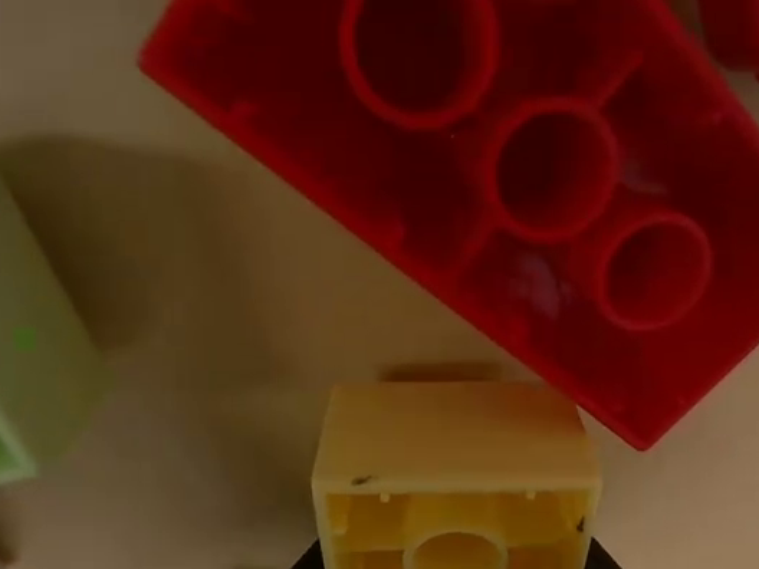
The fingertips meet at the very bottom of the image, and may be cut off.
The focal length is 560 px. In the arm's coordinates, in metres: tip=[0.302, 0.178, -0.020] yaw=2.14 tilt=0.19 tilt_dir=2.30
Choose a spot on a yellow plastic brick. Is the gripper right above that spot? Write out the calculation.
Yellow plastic brick: pixel (456, 489)
Going straight down, the gripper lands at: (453, 553)
Offset right in the image ~ -0.004 m
Offset up in the image ~ 0.030 m
Image right, in the arm's axes = (cos(yaw), sin(yaw)) = (cos(2.14), sin(2.14)) = (-0.539, 0.842)
Image up, in the arm's axes = (-sin(yaw), cos(yaw)) = (-0.842, -0.539)
Move = offset right * image right + offset up * image up = -0.004 * (-0.539, 0.842) + 0.030 * (-0.842, -0.539) = (-0.023, -0.020) m
Target = tip + move = (0.302, 0.178) + (-0.023, -0.020) = (0.279, 0.158) m
Length of the move = sqrt((-0.023)**2 + (-0.020)**2) = 0.030 m
Lined up (within 0.02 m)? 0.030 >= 0.02, so no
